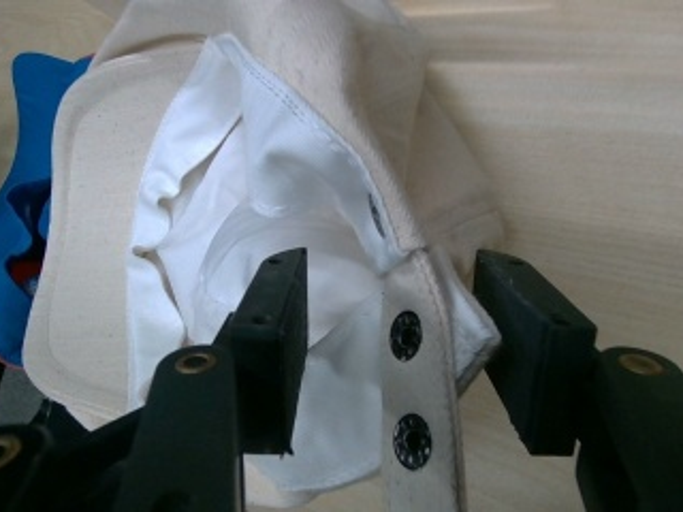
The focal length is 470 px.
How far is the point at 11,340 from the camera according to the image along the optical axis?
0.292 meters

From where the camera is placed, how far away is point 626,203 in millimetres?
156

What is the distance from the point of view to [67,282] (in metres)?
0.249

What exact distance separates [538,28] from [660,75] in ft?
0.160

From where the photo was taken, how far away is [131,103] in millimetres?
232

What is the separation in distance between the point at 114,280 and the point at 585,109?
0.756 ft

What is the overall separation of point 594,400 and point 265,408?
0.163 ft

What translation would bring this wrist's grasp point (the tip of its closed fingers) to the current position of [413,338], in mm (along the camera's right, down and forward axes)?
(0, 6, -39)

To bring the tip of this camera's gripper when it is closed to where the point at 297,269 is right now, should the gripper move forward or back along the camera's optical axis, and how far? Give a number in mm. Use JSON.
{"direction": "back", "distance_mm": 18}

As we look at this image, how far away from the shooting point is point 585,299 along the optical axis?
157mm

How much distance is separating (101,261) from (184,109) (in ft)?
0.302

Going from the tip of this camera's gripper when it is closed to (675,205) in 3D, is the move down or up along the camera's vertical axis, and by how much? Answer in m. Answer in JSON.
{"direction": "up", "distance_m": 0.023}

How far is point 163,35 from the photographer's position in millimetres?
212

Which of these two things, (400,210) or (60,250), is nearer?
(400,210)

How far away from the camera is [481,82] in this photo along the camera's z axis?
7.45 inches

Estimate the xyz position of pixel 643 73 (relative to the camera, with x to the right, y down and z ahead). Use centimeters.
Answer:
(10.6, -6.4, 15.9)

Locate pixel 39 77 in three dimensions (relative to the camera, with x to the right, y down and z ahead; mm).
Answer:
(-202, -119, 313)

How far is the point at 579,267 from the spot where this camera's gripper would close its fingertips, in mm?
87

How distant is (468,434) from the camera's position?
16.9 cm

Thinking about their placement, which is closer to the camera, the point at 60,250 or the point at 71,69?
the point at 60,250

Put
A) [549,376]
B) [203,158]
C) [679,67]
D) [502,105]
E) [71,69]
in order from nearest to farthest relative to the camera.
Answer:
[549,376] < [679,67] < [502,105] < [203,158] < [71,69]

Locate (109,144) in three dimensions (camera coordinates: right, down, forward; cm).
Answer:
(-11.8, -5.7, 23.9)

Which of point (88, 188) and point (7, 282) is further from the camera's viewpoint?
point (7, 282)

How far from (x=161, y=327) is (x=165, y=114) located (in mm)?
103

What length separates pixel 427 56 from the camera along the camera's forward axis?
204 millimetres

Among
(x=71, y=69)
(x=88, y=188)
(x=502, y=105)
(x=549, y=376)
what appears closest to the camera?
(x=549, y=376)
